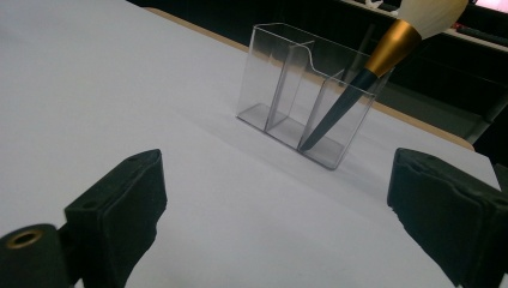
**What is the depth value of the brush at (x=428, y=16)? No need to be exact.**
21 cm or so.

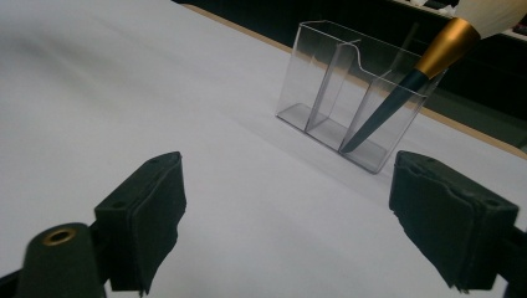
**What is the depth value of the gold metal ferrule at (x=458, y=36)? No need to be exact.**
22 cm or so.

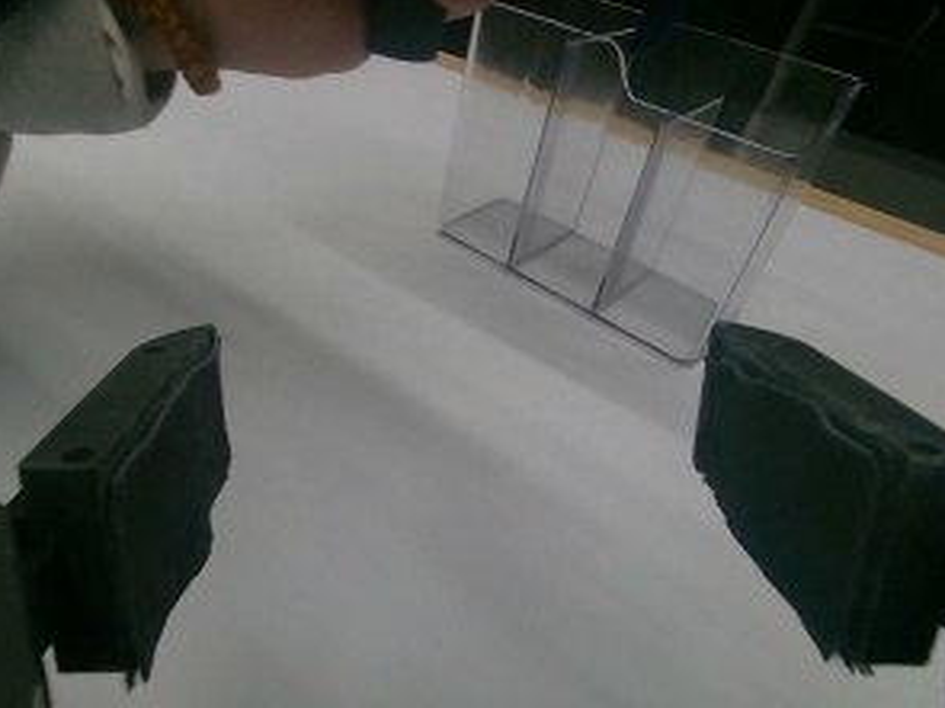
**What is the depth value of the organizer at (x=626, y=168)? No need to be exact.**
24 cm or so.

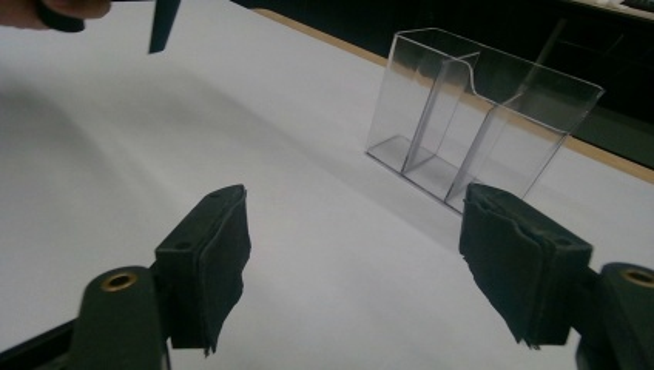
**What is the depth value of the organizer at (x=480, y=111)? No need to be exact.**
21 cm or so.

